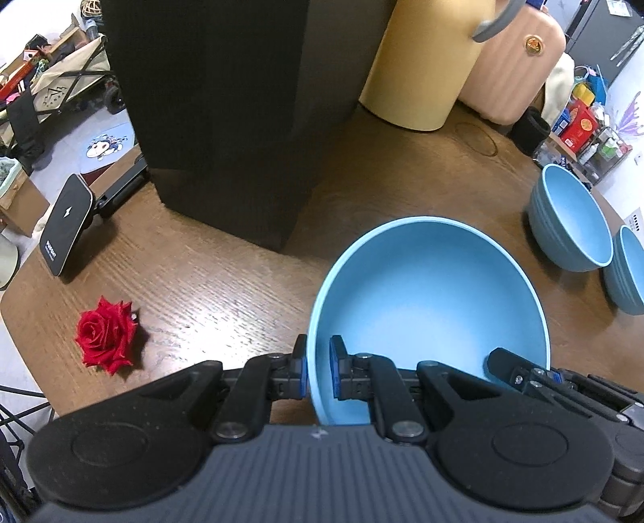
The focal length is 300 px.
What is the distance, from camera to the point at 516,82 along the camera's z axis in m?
0.320

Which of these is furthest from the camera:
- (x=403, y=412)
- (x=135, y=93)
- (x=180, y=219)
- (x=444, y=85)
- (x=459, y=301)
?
(x=444, y=85)

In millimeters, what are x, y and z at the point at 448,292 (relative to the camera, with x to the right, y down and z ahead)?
(88, 17, 193)

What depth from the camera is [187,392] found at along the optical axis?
0.071 m

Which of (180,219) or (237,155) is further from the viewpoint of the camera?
(180,219)

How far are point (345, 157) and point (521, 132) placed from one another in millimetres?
334

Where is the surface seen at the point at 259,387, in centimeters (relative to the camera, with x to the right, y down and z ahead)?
(-1.7, 3.4, 7.9)

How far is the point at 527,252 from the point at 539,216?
5.3 cm

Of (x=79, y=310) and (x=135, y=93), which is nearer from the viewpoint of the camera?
(x=135, y=93)

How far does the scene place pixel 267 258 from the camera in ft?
0.836

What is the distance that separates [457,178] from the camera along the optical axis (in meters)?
0.337

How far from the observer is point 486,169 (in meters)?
0.358

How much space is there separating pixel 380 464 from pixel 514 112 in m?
0.522

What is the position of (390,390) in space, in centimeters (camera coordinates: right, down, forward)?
(1.9, 3.4, 7.7)

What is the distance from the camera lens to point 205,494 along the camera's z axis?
3.8 centimetres

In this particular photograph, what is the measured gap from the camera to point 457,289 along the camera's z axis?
0.625 feet

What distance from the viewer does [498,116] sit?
387 millimetres

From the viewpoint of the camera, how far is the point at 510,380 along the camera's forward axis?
14.7 centimetres

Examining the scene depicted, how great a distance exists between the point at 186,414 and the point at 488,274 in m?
0.187

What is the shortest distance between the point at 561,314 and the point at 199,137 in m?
0.414

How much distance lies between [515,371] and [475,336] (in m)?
0.045

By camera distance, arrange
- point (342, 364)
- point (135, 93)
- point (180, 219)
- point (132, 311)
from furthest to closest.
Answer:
point (180, 219) > point (132, 311) > point (135, 93) > point (342, 364)

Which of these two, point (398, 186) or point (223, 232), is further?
point (398, 186)
